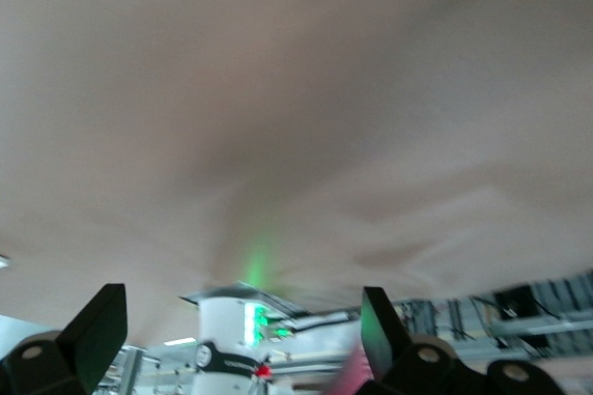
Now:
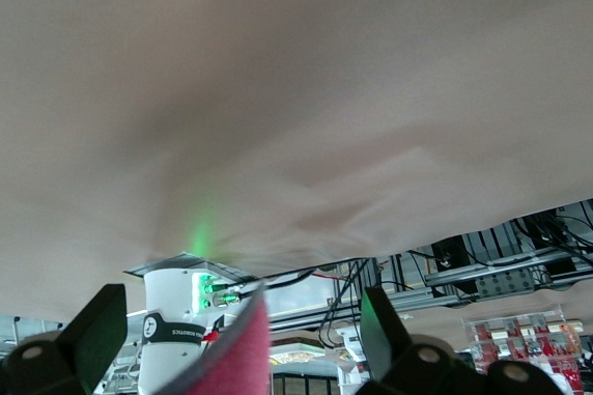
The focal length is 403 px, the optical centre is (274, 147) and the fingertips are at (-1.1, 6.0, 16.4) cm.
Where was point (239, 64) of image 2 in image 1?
[312, 98]
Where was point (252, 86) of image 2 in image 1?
[323, 120]
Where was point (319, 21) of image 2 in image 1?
[394, 56]
